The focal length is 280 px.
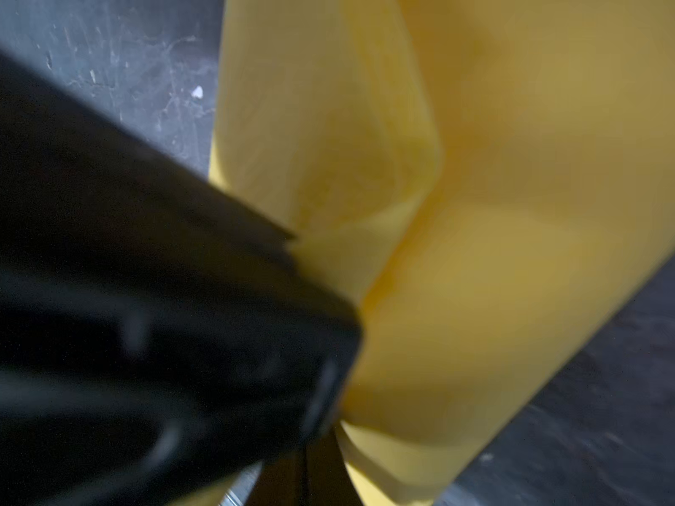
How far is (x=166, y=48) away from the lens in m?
0.085

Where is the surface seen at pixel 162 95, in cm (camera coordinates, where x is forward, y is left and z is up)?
(9.3, 6.3, 5.3)

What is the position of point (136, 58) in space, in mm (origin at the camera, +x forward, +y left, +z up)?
(93, 74, 67)

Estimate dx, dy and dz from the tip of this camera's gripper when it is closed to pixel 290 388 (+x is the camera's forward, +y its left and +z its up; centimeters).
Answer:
(-4.8, -0.4, 2.6)

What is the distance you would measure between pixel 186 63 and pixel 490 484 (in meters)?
0.145

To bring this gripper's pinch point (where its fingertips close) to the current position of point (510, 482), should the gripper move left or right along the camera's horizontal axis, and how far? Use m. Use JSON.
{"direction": "right", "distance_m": 0.056}

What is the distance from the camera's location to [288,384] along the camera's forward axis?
0.154ft

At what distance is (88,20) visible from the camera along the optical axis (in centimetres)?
9.9

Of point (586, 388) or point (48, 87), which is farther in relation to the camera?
point (586, 388)

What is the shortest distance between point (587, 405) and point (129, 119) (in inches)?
6.49

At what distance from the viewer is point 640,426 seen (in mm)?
62

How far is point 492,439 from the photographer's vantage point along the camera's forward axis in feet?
0.253

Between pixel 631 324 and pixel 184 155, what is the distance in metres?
0.125

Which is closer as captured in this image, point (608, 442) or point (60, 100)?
point (60, 100)

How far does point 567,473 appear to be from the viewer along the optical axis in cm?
7.2

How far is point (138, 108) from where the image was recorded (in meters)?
0.102

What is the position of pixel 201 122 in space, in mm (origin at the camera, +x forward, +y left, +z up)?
(89, 46, 41)

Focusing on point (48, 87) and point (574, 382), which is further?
point (574, 382)

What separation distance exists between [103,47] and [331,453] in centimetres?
15.5

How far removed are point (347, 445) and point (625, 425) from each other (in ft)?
0.208

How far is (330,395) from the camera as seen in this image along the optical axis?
0.233 ft

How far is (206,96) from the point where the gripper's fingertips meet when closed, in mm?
99

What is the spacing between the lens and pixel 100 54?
10.3cm
